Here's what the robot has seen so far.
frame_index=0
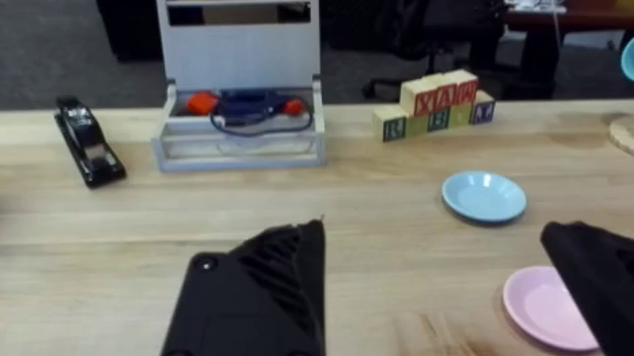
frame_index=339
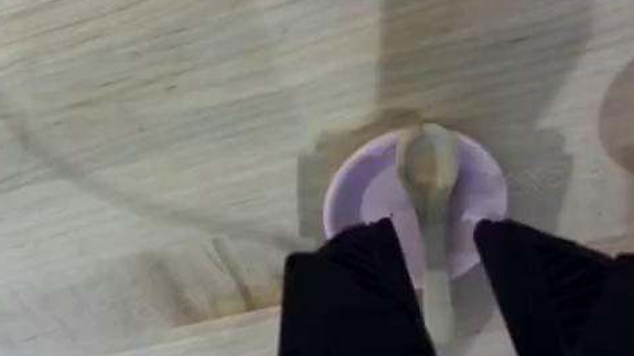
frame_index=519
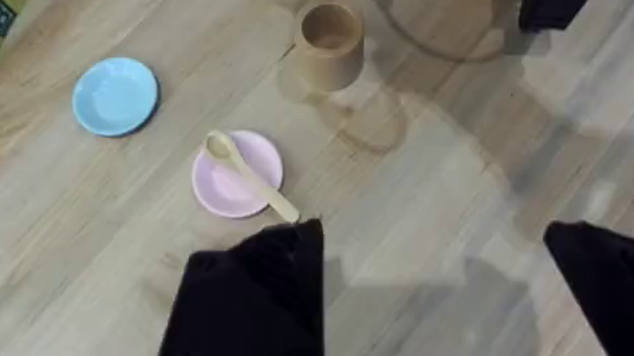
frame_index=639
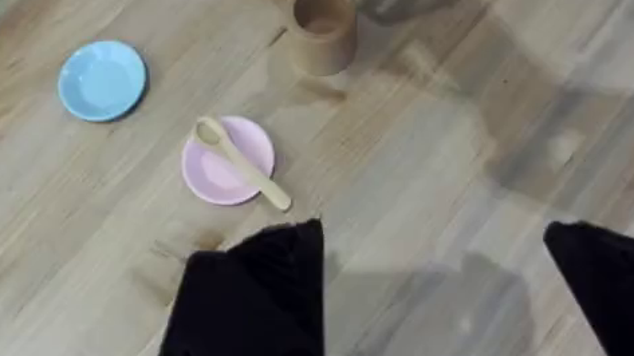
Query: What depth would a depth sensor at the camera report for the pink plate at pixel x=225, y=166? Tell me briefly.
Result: 0.425 m from the camera.
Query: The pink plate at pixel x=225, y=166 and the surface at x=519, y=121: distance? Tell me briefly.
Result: Somewhere around 0.259 m.
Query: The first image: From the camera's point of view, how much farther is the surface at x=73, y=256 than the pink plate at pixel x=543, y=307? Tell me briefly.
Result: 0.065 m more distance.
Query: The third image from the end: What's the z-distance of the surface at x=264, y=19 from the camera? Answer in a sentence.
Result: Its depth is about 0.187 m.
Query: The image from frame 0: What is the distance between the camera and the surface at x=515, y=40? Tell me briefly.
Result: Around 3.208 m.
